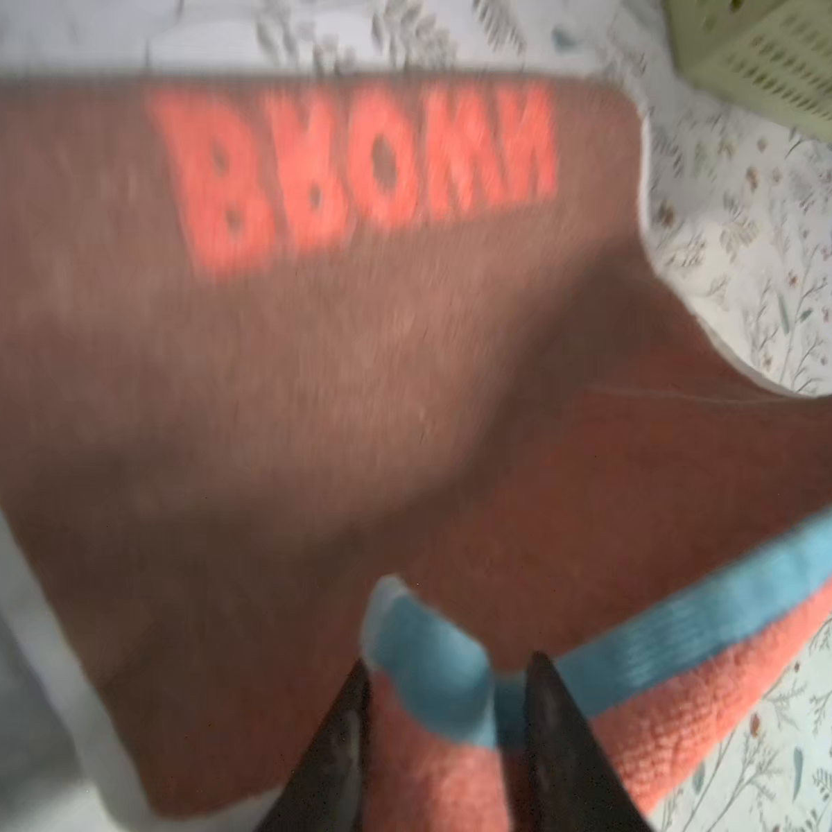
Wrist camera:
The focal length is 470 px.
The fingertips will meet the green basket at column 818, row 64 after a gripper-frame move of 23.5 cm to the right, 14.1 cm up and 29.0 cm forward.
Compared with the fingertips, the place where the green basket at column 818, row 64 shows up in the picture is higher.
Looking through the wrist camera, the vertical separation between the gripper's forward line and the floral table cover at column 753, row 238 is 4.6 cm up.
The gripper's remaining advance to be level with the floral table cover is 27.7 cm.
